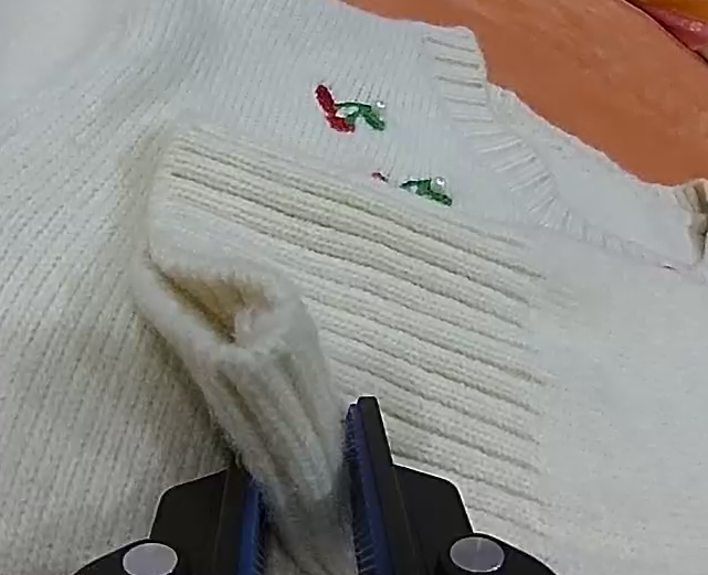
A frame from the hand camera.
How far off is the point at [125, 377] from the point at [191, 16]?
a) 109 mm
b) 152 mm
Answer: a
checking depth order, the point at [285, 225] or the point at [191, 16] nearer the camera?
a) the point at [285, 225]
b) the point at [191, 16]
Answer: a
So how far is the point at [112, 62] from the point at [226, 61]?
a) 36 mm
b) 55 mm
c) 85 mm
Answer: a
closer to camera: the point at [112, 62] or the point at [226, 61]?
a) the point at [112, 62]
b) the point at [226, 61]
Answer: a
Work out how far the point at [254, 504] is from the camera's viewpoint.
a) 52 mm
b) 91 mm
Answer: b
Which is farther out, the point at [125, 377] or the point at [609, 192]?
a) the point at [609, 192]
b) the point at [125, 377]
Answer: a
Length of the straight line joining the point at [285, 225] and the point at [254, 504]?
a) 142 mm
b) 69 mm
Answer: b
